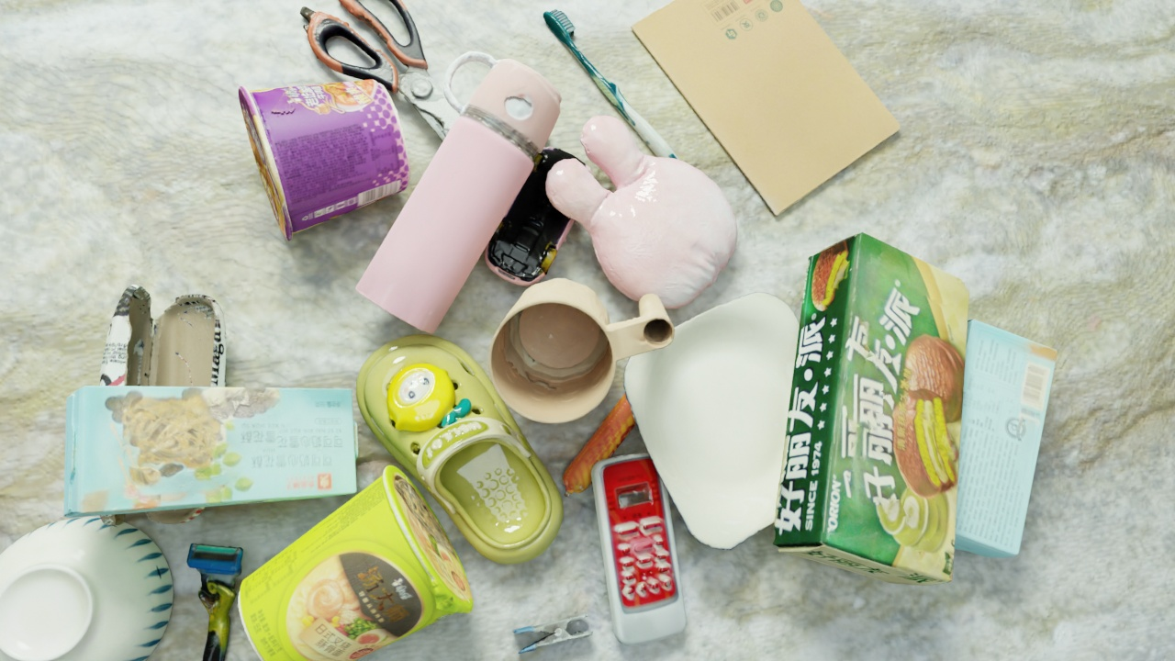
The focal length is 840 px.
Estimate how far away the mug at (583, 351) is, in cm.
59.5
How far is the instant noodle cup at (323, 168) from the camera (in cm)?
61.9
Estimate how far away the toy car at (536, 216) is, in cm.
66.4
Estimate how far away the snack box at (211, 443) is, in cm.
55.0
